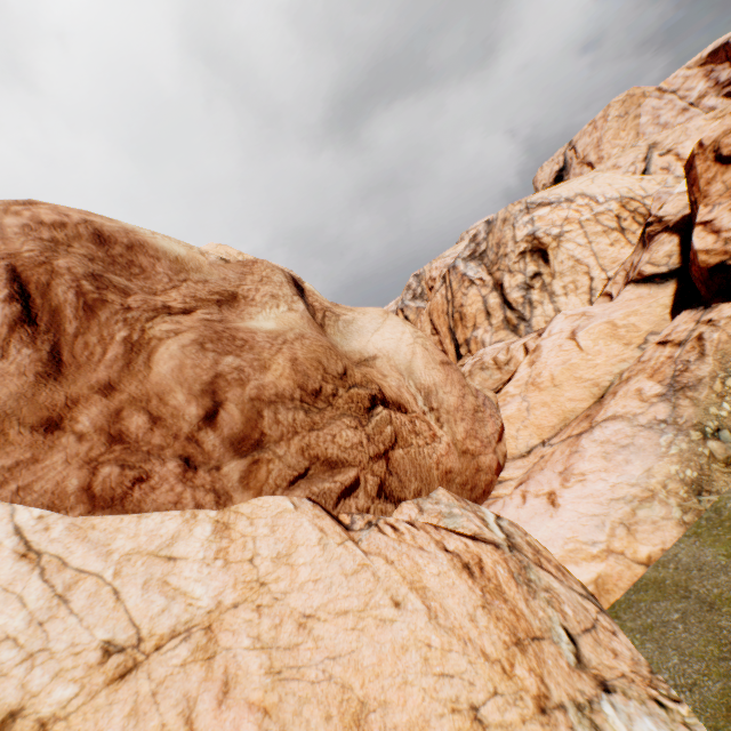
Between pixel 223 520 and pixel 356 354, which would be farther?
pixel 356 354

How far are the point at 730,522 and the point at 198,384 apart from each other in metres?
11.7

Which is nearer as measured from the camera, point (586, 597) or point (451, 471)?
point (586, 597)

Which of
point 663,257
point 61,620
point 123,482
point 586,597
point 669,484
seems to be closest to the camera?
point 61,620

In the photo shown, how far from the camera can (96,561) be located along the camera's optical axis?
17.6ft

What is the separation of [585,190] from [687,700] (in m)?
28.3

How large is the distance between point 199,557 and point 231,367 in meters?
3.69

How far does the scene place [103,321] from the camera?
7164mm

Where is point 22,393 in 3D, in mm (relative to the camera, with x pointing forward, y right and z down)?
(5926, -5565, 454)

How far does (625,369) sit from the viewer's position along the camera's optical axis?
40.8 feet

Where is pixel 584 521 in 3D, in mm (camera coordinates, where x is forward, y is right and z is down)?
(8797, 5264, 3752)

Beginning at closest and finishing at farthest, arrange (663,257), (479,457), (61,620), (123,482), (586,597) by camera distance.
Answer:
1. (61,620)
2. (123,482)
3. (586,597)
4. (479,457)
5. (663,257)

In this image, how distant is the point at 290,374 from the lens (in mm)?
8727

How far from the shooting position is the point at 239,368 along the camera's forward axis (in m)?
8.05

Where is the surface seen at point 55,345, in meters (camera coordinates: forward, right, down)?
(6.50, -5.51, -0.36)

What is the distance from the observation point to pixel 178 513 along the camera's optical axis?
21.3 feet

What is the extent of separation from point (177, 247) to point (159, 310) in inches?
110

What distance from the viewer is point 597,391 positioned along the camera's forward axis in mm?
12875

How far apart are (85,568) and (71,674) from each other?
1364 millimetres

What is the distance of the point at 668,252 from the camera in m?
14.1

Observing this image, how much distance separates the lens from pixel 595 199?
2462cm

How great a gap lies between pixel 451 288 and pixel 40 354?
30716 mm

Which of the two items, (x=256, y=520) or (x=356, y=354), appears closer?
(x=256, y=520)
